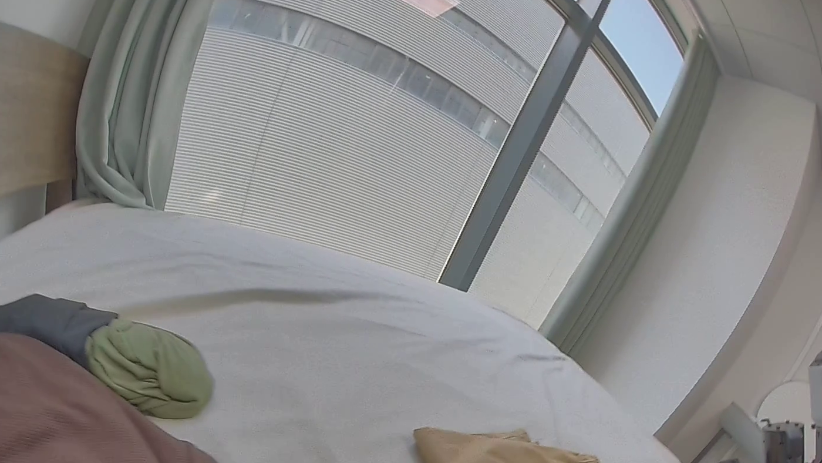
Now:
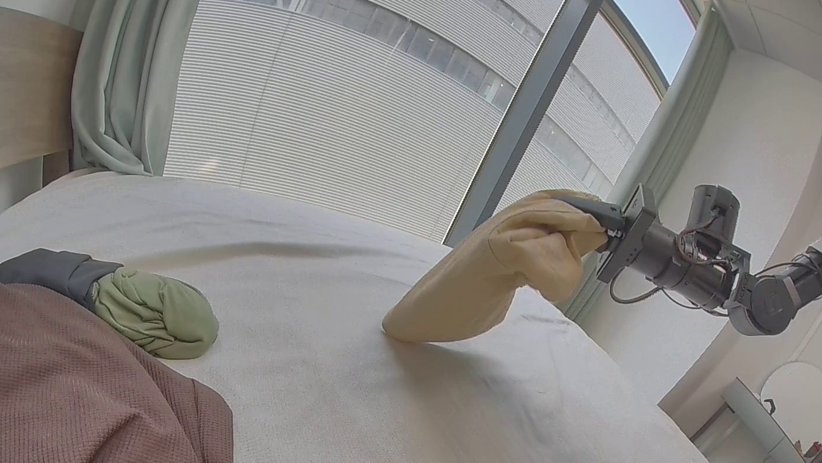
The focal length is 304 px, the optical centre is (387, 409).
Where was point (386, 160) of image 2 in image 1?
[383, 198]
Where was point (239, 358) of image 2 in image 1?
[235, 418]
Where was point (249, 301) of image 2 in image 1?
[245, 354]
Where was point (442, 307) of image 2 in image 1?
moved
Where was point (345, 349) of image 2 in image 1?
[342, 405]
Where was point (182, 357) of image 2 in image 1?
[177, 417]
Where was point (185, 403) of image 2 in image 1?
out of view
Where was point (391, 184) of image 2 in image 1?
[389, 222]
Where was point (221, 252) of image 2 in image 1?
[218, 299]
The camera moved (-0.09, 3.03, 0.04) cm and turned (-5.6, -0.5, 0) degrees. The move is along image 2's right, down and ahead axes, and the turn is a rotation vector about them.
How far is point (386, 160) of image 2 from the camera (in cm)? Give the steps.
In image 1: (383, 198)
Lens distortion: too large to triangulate
Estimated depth: about 101.1 cm
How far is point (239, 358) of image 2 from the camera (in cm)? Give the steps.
In image 1: (235, 418)
Lens distortion: too large to triangulate
Estimated depth: about 26.6 cm
